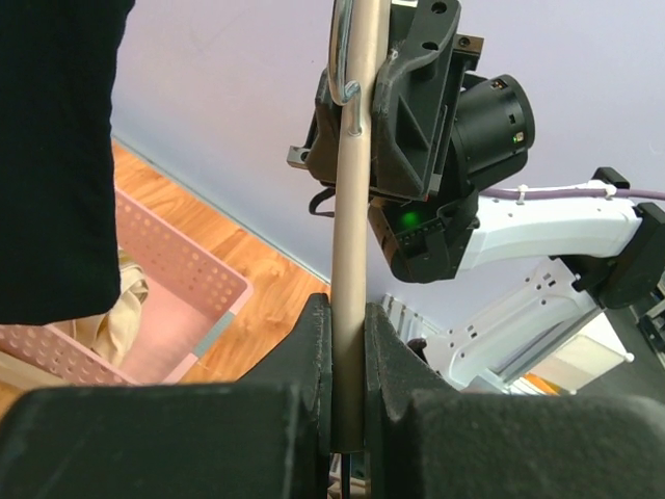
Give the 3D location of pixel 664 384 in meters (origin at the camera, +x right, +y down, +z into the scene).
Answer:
(2.733, 1.108, 3.501)

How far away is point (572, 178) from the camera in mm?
699

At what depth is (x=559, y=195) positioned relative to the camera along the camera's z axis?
0.397 metres

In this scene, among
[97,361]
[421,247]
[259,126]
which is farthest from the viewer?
[259,126]

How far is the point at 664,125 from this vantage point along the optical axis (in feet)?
2.081

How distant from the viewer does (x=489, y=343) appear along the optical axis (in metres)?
0.506

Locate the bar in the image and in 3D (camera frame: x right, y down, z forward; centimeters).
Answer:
(349, 312), at (0.5, 1.8, 12.6)

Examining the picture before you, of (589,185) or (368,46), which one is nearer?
(368,46)

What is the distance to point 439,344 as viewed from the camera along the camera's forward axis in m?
0.551

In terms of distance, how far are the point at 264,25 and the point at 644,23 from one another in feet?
1.835

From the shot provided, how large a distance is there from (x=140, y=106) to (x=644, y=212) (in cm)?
82.3

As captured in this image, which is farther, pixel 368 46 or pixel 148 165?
pixel 148 165

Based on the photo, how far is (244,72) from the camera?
0.778 meters

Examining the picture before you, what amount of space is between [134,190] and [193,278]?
0.226 metres

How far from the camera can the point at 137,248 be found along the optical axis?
0.600 metres

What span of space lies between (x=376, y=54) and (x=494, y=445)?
14.9 centimetres

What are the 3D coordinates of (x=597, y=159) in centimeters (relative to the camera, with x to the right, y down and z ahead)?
(41.6, -14.1, 67.8)

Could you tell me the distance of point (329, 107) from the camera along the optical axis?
0.576 feet
